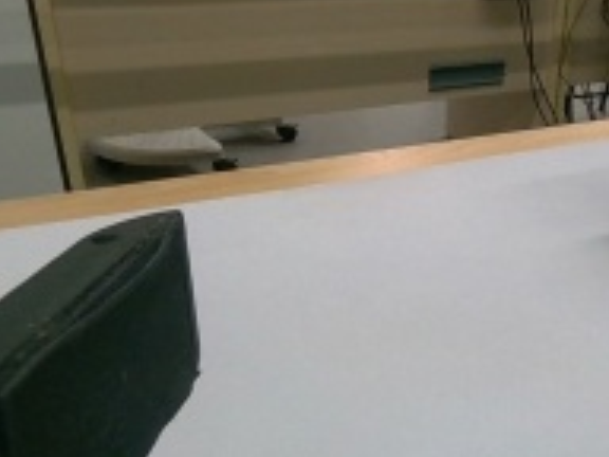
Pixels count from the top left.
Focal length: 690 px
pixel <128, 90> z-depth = 144.5 centimeters
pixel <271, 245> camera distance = 40.1 centimeters
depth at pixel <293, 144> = 223.8 centimeters
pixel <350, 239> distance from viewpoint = 40.4 centimeters
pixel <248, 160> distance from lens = 210.9 centimeters
